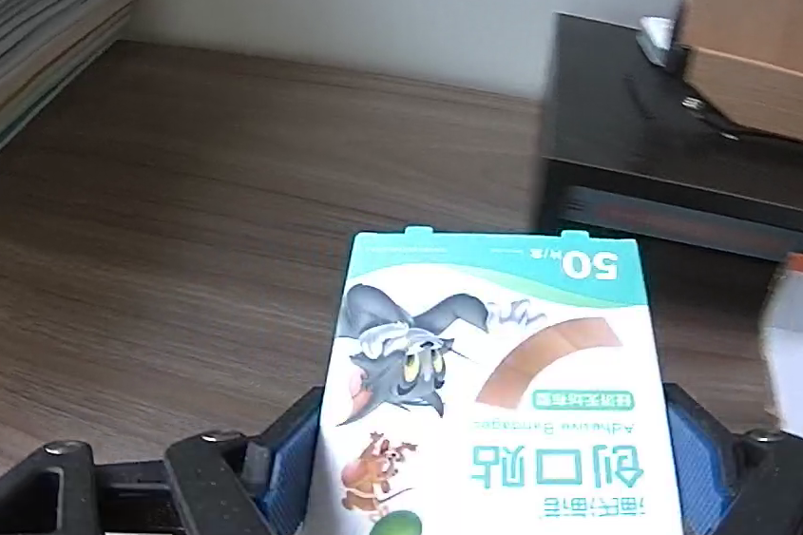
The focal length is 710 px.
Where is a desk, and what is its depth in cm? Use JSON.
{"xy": [120, 199], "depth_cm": 36.6}
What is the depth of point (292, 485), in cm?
10.9
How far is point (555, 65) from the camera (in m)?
0.398
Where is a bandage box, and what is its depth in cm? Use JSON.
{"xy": [500, 408], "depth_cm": 13.1}
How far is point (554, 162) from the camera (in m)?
0.317
